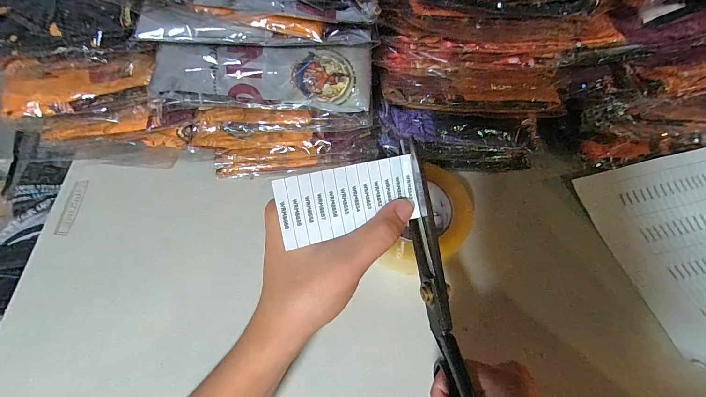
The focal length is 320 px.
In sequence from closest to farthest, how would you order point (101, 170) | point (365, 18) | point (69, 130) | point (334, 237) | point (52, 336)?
point (334, 237) < point (365, 18) < point (52, 336) < point (69, 130) < point (101, 170)

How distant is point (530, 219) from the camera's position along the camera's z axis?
0.38m

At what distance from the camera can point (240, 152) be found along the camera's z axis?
0.37 metres

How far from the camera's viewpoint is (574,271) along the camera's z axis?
339 mm

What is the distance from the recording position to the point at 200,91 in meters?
0.28

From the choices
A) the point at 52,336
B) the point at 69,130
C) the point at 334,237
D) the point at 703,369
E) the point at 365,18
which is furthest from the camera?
the point at 69,130

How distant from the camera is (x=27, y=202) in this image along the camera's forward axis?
0.55m

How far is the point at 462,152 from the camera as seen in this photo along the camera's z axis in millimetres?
359

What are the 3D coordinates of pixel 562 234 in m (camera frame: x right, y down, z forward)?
(0.239, 0.041, 0.365)

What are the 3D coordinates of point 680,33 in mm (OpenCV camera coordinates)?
(296, -149, 289)

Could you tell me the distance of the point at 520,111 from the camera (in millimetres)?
338

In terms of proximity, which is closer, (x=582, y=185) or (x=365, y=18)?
(x=365, y=18)

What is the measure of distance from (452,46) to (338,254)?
0.23 m

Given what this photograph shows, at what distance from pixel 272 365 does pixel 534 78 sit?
13.58 inches

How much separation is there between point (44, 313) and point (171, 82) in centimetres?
28.3

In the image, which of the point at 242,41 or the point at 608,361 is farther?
the point at 608,361

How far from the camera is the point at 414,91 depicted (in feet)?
1.07

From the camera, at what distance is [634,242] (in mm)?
359

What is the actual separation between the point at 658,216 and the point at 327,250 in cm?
40.3

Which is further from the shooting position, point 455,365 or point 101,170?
point 101,170

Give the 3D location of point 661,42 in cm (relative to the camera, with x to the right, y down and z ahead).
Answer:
(28.7, -14.5, 29.7)

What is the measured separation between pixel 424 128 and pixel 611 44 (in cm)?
18.6

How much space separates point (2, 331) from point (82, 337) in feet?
0.28
